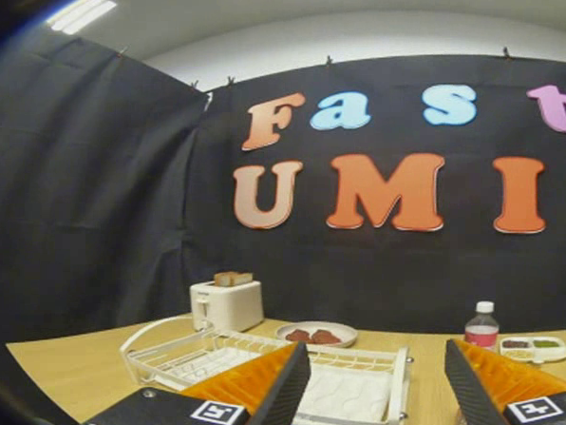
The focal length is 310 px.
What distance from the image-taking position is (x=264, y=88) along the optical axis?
3.633 feet

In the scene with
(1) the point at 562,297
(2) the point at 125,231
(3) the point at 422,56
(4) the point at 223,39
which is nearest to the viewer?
(1) the point at 562,297

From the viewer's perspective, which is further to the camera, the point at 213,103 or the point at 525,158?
the point at 213,103

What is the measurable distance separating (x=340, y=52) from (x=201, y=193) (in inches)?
34.79

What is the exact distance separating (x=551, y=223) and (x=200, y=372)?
914 mm

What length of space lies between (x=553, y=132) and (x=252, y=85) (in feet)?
3.509

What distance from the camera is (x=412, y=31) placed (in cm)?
107.6

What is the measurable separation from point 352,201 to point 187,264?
0.712m

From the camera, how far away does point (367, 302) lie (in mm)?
812

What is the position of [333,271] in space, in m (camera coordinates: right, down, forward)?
(0.144, 0.195, 0.876)

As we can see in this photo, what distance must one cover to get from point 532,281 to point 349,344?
1.695 feet

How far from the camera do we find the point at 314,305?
89.4 cm

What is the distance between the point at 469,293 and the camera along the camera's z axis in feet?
2.214

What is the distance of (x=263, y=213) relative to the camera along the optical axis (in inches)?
40.36

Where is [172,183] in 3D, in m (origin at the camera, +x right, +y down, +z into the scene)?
(-0.449, -0.139, 1.194)

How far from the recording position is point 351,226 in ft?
2.840

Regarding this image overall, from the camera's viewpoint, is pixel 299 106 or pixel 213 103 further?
pixel 213 103

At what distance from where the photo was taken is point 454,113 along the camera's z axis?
757mm

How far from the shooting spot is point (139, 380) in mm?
427

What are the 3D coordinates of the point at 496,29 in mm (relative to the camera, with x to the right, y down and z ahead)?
(859, -1007, 927)

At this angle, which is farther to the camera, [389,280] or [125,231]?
[125,231]

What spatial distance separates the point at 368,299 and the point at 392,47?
1151 mm

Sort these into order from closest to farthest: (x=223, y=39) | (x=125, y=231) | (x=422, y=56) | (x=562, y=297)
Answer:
(x=562, y=297) → (x=422, y=56) → (x=125, y=231) → (x=223, y=39)
